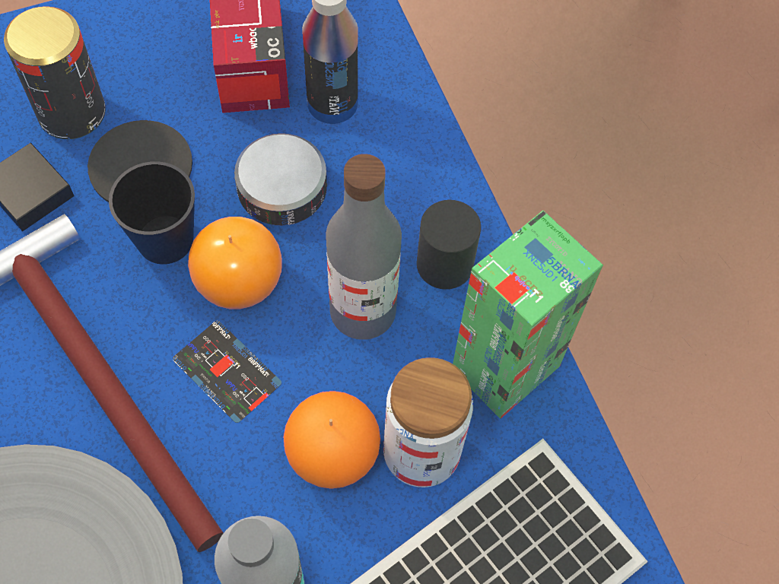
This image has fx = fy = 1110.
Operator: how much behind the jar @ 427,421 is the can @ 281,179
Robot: 8.2 in.
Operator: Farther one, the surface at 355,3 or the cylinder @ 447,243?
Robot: The surface at 355,3.
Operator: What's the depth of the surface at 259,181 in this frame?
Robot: 40.0 in.
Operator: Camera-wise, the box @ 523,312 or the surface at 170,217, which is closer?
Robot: The box @ 523,312.
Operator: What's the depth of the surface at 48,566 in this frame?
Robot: 34.9 in.
